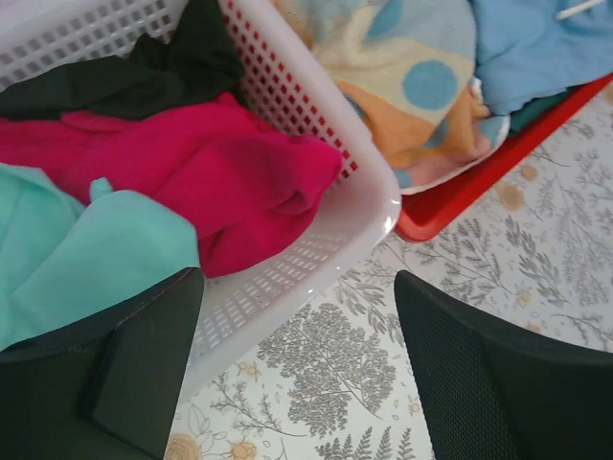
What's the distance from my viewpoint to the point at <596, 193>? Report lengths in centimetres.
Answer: ~42.0 cm.
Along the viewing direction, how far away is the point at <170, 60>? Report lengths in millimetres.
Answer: ~296 mm.
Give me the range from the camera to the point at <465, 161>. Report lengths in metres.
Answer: ~0.340 m.
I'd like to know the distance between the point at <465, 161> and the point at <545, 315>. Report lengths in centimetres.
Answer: ~18.8 cm.
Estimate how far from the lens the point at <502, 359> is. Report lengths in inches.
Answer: ~2.7 in.
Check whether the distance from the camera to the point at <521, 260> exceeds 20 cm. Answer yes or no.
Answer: Yes.
